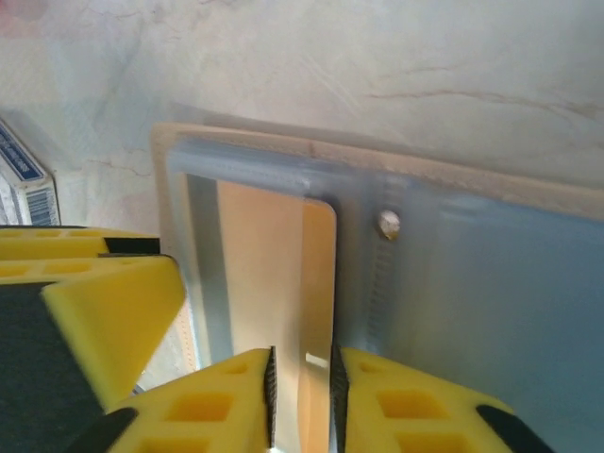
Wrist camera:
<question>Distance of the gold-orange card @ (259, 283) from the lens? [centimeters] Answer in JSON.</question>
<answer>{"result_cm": 10.3}</answer>
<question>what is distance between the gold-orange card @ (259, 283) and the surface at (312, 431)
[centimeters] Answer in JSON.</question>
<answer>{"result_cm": 4.6}</answer>
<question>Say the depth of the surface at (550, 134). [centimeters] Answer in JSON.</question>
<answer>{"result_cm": 6.1}</answer>
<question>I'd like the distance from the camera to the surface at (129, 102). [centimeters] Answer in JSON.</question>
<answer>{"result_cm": 14.0}</answer>
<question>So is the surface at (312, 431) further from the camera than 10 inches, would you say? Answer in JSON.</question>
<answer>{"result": false}</answer>
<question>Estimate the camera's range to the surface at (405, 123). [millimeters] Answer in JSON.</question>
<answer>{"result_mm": 76}</answer>
